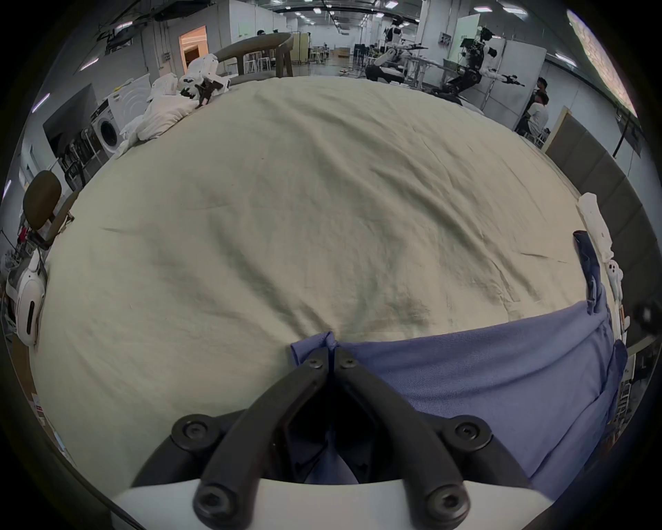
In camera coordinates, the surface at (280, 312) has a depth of 106 millimetres.
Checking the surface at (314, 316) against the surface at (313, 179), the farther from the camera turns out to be the surface at (313, 179).
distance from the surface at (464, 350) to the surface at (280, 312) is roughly 123 millimetres
